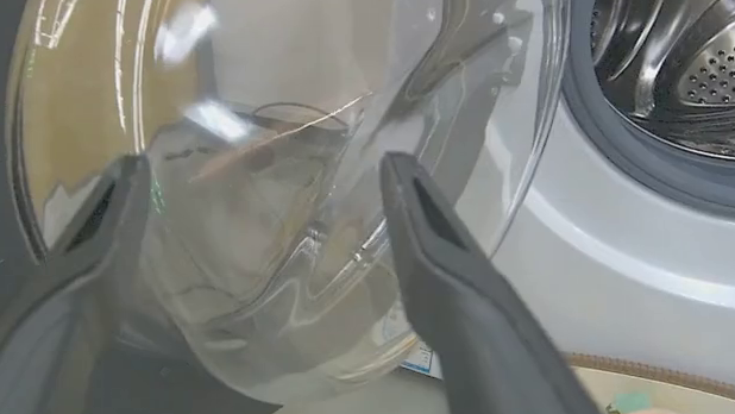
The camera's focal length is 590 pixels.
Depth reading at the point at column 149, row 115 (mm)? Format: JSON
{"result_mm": 213}
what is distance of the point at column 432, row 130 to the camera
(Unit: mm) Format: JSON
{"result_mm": 278}
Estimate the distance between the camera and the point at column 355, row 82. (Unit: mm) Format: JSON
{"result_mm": 252}
